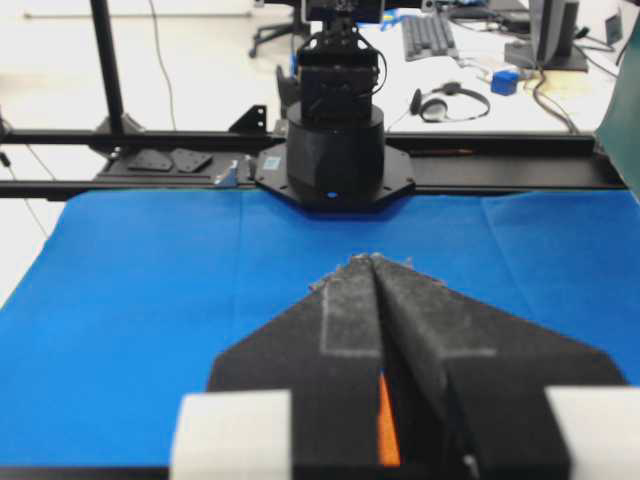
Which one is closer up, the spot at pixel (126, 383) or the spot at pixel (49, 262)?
the spot at pixel (126, 383)

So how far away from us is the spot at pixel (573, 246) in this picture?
about 60.9cm

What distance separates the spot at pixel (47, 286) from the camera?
about 57.2cm

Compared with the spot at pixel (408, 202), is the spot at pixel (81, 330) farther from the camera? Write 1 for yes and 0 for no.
0

